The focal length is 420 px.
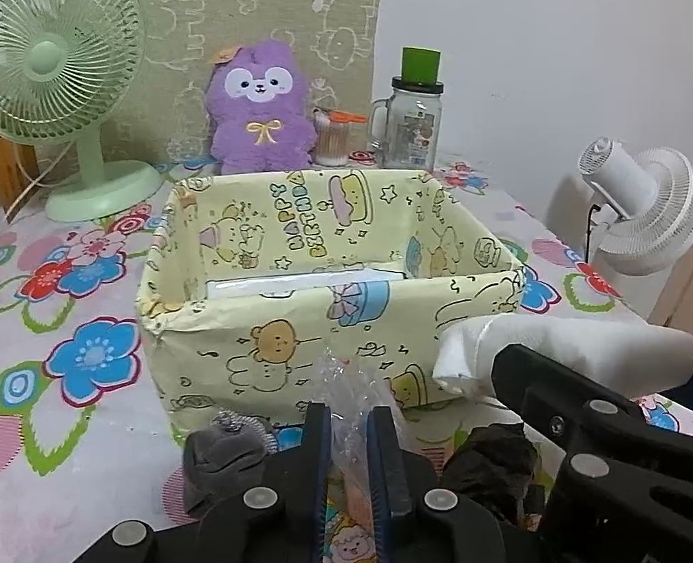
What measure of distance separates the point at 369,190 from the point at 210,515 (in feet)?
0.926

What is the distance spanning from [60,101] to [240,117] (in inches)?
9.18

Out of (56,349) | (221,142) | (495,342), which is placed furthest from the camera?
(221,142)

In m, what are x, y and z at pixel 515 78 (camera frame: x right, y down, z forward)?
(0.311, -0.380, 0.679)

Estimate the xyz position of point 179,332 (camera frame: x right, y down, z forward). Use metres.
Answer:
(-0.071, 0.021, 0.168)

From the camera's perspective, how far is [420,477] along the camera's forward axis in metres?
0.081

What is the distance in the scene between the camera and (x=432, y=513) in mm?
67

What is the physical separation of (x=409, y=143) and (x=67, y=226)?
0.463m

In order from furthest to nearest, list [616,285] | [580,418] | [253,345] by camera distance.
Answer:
1. [616,285]
2. [253,345]
3. [580,418]

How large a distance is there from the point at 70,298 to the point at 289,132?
335mm

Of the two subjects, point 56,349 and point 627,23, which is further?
point 627,23

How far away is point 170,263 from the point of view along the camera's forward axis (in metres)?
0.220

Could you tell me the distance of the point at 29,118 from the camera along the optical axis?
33.2 centimetres

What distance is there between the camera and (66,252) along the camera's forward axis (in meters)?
0.387

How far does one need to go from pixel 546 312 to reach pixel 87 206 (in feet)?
1.713

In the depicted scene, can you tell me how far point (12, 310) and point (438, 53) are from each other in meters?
0.581

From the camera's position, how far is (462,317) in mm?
211

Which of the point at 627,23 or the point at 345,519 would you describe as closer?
the point at 345,519

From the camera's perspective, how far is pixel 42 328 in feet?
0.946

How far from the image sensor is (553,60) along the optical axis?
0.669 metres

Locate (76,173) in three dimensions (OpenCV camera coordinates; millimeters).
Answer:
(-437, -183, 571)

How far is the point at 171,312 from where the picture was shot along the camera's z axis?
6.56 inches

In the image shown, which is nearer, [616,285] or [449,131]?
[449,131]
